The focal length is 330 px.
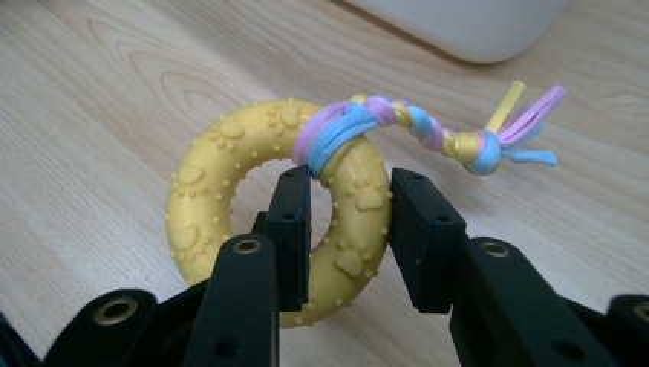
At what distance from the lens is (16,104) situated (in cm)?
19.7

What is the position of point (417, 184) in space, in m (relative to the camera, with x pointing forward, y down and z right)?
(0.093, 0.000, 0.026)

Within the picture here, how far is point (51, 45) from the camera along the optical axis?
0.706 feet

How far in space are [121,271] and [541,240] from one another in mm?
202

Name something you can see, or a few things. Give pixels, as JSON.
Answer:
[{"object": "yellow ring toy", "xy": [357, 217]}]

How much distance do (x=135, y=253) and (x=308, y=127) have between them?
116 mm

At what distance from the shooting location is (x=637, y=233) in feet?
0.524

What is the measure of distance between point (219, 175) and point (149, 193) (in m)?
0.091

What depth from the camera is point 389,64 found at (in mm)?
201

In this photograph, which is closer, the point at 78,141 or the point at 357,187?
the point at 357,187

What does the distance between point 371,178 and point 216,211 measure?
1.88 inches

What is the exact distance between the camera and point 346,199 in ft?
0.319

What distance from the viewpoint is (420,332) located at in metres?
0.145

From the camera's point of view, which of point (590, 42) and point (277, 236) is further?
point (590, 42)

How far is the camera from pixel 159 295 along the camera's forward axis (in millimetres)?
152

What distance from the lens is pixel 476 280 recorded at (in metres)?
0.065

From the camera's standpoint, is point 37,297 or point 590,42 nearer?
point 37,297

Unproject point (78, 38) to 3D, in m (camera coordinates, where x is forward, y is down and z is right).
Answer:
(0.216, -0.096, -0.160)
